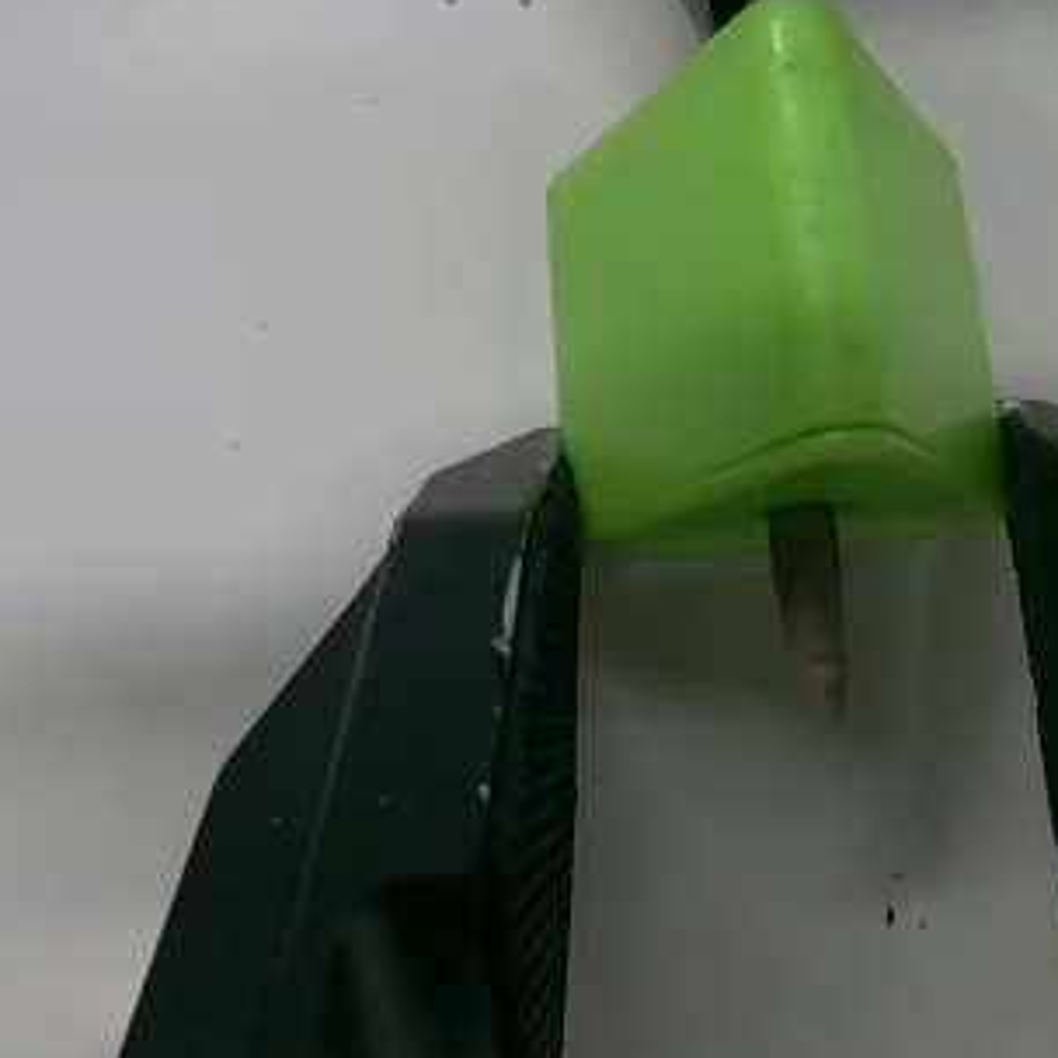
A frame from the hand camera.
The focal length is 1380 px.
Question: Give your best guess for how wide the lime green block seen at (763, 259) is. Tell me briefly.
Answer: Just about 30 mm.

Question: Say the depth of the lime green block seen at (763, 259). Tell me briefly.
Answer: Depth: 84 mm.

